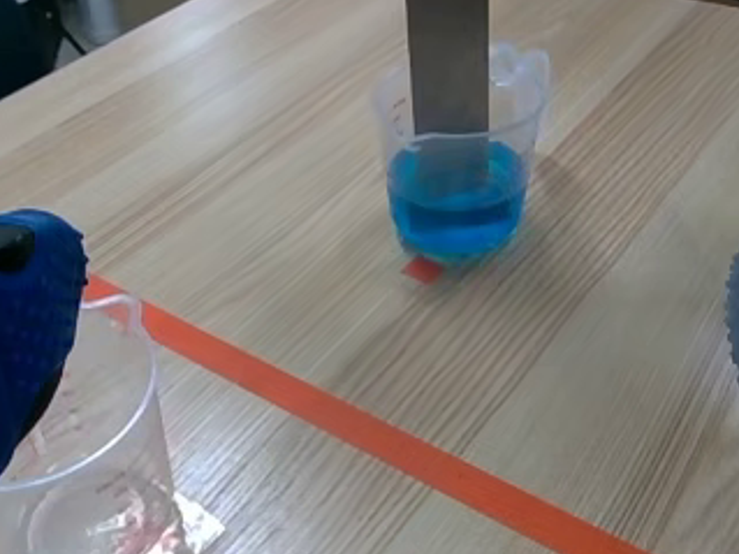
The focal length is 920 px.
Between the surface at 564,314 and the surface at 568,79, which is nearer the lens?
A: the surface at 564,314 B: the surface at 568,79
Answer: A
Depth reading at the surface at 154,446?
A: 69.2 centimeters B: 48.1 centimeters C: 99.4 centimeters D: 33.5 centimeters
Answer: D
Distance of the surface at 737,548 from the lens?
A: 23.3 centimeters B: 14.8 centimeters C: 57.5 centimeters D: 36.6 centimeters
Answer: D
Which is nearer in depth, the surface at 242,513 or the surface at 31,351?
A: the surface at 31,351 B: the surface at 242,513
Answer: A
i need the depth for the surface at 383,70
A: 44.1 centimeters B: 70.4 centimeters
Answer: B
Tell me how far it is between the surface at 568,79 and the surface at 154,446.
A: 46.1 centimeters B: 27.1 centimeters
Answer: A
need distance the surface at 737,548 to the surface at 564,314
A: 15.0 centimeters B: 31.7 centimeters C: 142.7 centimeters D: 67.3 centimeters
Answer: A
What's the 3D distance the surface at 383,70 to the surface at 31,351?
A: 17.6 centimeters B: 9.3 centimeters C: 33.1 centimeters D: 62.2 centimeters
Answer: D
